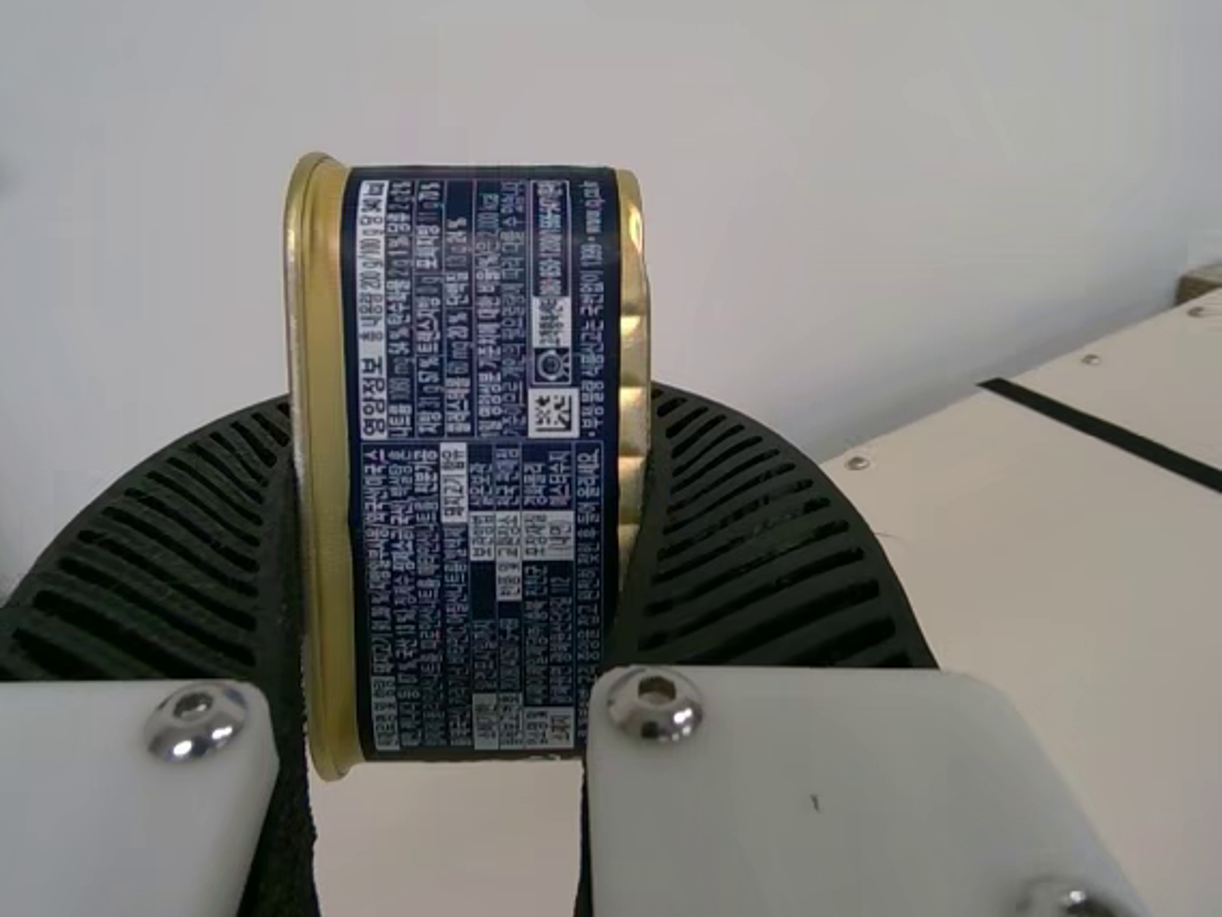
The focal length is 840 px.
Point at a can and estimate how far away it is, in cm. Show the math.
Pixel: (471, 303)
Opposite edges: (464, 169), (478, 757)
Span in pixels = sqrt((478 - 464)**2 + (757 - 169)**2) = 588 px
Real span ~ 7.8 cm
Distance from the camera = focal length * real span / span in pixels = 840 * 7.8 / 588 = 11.1 cm
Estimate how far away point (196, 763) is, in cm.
6.2
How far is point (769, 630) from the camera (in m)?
0.084
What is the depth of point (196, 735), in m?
0.064
